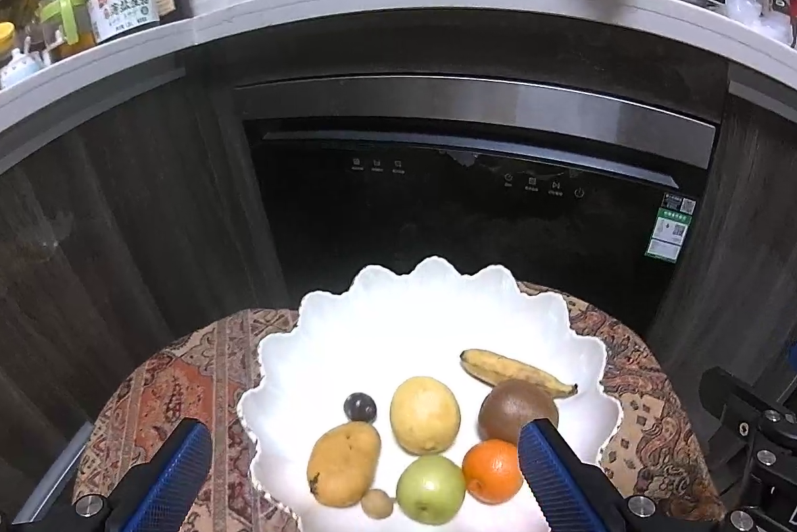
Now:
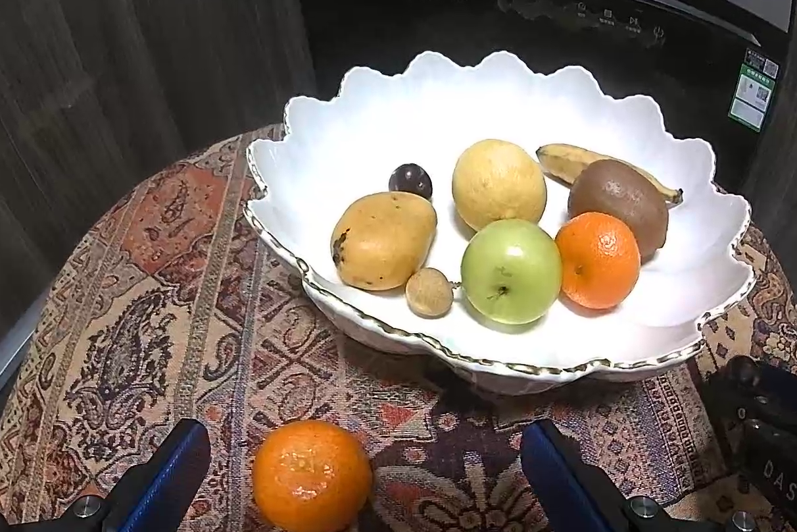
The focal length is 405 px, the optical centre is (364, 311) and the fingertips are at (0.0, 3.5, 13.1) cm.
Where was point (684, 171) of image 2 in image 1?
[580, 367]
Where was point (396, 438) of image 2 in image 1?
out of view
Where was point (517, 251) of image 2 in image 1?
[432, 485]
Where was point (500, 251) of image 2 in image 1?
[420, 486]
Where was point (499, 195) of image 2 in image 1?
[421, 437]
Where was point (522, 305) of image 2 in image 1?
[437, 515]
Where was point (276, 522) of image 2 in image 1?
out of view
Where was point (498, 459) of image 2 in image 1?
out of view
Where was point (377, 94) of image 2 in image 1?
[330, 315]
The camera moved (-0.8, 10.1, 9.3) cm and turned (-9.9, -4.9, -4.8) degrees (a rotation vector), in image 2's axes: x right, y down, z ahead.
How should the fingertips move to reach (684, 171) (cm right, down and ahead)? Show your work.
Match in image 1: (580, 367)
Lens distortion: too large to triangulate
Depth by eye ≈ 18.8 cm
Right of the camera ≈ 20.6 cm
Down from the camera ≈ -9.0 cm
From the fingertips = (right, down, depth) − fingertips = (20.6, -9.0, 18.8) − (0.0, 3.5, 13.1) = (20.6, -12.5, 5.7) cm
Is that point where the fingertips would close? no
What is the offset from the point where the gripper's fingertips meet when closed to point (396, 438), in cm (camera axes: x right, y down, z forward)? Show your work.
Match in image 1: out of view, so can't triangulate
Depth by eye ≈ 17.0 cm
Right of the camera ≈ 1.4 cm
Down from the camera ≈ 5.6 cm
From the fingertips = (right, down, depth) − fingertips = (1.4, 5.6, 17.0) − (0.0, 3.5, 13.1) = (1.4, 2.1, 3.9) cm
Is that point where the fingertips would close? no
